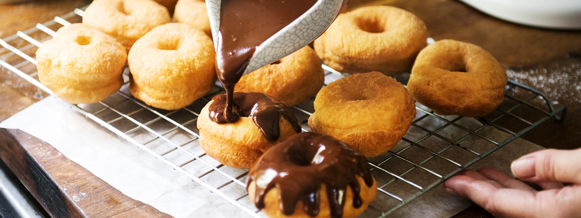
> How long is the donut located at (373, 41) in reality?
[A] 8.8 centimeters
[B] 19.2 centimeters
A
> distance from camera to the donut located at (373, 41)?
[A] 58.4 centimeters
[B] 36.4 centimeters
A
